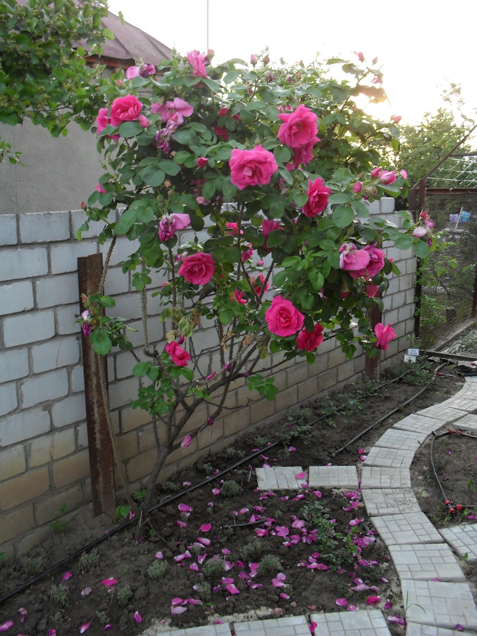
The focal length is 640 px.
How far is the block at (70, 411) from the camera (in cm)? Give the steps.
Edges: (51, 417), (85, 406)
True size ≈ 16.9 cm
Size in the image = √((85 − 51)² + (417 − 406)²) = 36 px
Depth = focal length × true size / size in the image = 640 × 16.9 / 36 = 300.4 cm
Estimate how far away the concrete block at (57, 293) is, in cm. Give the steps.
Edges: (35, 291), (78, 291)
True size ≈ 19.6 cm
Size in the image = 78 − 35 = 43 px
Depth = focal length × true size / size in the image = 640 × 19.6 / 43 = 291.7 cm
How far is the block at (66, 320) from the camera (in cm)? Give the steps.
Edges: (68, 306), (67, 334)
True size ≈ 13.5 cm
Size in the image = √((68 − 67)² + (334 − 306)²) = 28 px
Depth = focal length × true size / size in the image = 640 × 13.5 / 28 = 308.6 cm
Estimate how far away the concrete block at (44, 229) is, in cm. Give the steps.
Edges: (19, 229), (69, 225)
True size ≈ 22.2 cm
Size in the image = √((69 − 19)² + (229 − 225)²) = 50 px
Depth = focal length × true size / size in the image = 640 × 22.2 / 50 = 284.2 cm
